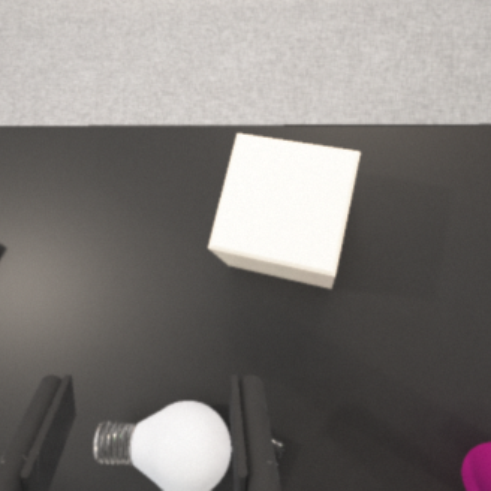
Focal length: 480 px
> Estimate the camera's range to the cube.
18.0 centimeters
> How far away from the fingertips is the bulb?
5.8 centimeters
> For the fingers to point straight at the cube, how much horizontal and vertical travel is needed?
right: 4.5 centimeters and up: 3.7 centimeters
> how far do I still have to push forward to be even with the spot at pixel (x=349, y=470)
4.1 centimeters
